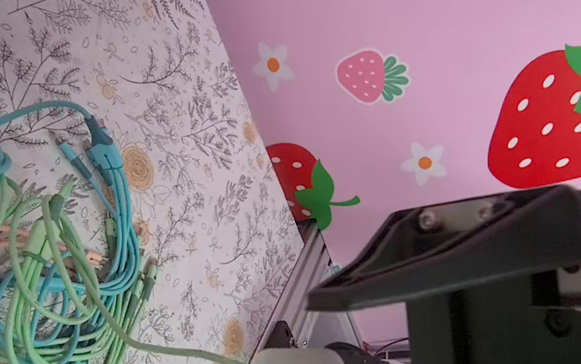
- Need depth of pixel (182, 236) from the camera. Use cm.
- Estimated at 44.6 centimetres.
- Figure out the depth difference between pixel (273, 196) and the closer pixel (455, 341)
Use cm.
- By about 48.5 centimetres.
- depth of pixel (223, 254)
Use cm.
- About 49.8 centimetres.
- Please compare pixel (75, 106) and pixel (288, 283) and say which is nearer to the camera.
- Pixel (75, 106) is closer to the camera.
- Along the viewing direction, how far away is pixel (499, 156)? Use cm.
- 59.4 centimetres.
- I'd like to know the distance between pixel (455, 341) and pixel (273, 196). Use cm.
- It comes to 49.1 centimetres.
